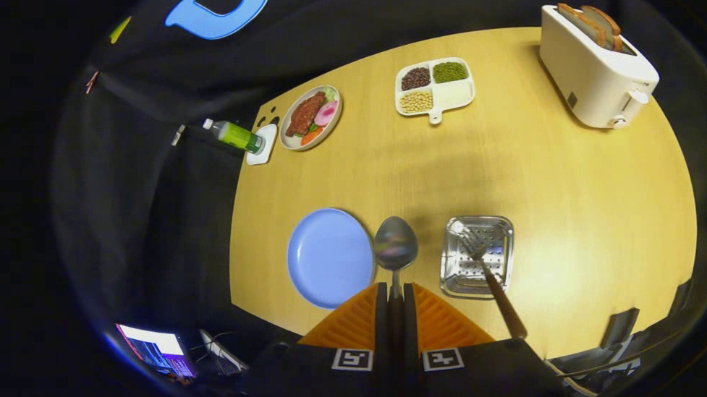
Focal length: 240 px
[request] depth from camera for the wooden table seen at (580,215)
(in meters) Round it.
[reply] 0.21 meters.
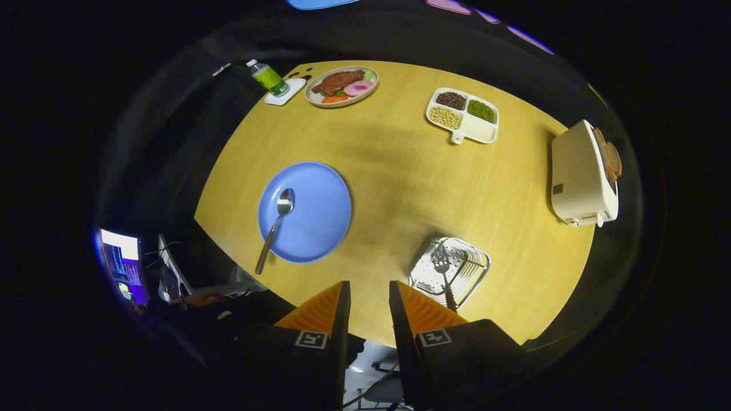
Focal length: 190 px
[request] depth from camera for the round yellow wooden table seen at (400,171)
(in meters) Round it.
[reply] 0.33 meters.
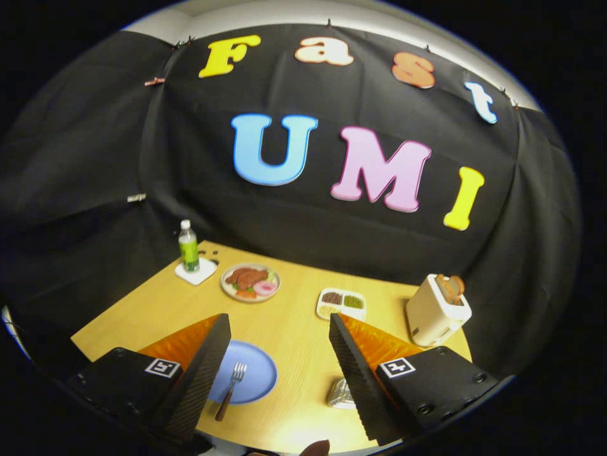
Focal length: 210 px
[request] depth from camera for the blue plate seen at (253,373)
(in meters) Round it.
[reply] 0.34 meters.
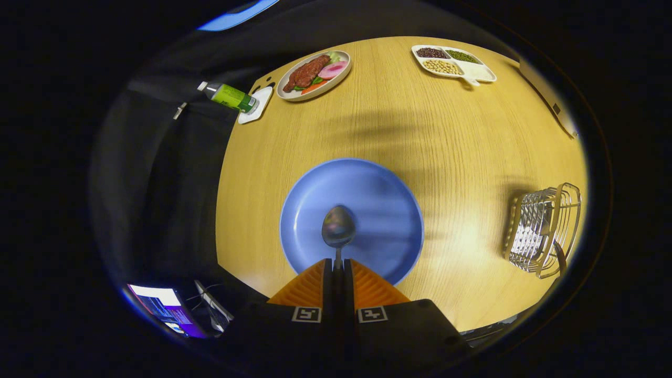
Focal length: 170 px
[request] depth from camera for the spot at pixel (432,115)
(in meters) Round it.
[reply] 0.20 meters.
